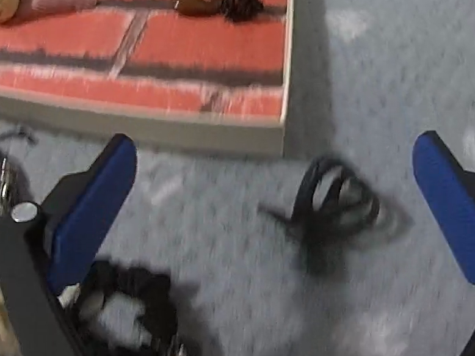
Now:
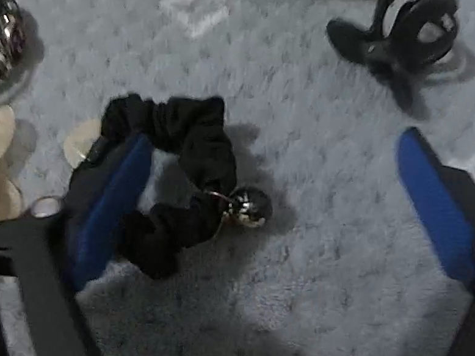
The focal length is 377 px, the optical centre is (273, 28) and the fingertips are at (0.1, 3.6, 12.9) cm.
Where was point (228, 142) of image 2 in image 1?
[171, 304]
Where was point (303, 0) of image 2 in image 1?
[248, 167]
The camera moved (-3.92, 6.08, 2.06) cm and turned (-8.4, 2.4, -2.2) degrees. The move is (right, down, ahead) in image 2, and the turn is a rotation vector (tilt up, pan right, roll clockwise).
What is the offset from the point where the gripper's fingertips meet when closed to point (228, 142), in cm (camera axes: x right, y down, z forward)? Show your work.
Same point in image 1: (171, 304)
Lens distortion: too large to triangulate
Depth by eye: about 12.0 cm
Right of the camera = (x - centre x) * depth / focal length = (228 - 273) * 12.0 / 377 = -1.4 cm
Down from the camera = (y - centre y) * depth / focal length = (142 - 28) * 12.0 / 377 = 3.6 cm
From the fingertips = (right, down, depth) - fingertips = (-1.4, 3.6, 12.0) - (0.1, 3.6, 12.9) = (-1.5, 0.0, -0.9) cm
Between the fingers? yes
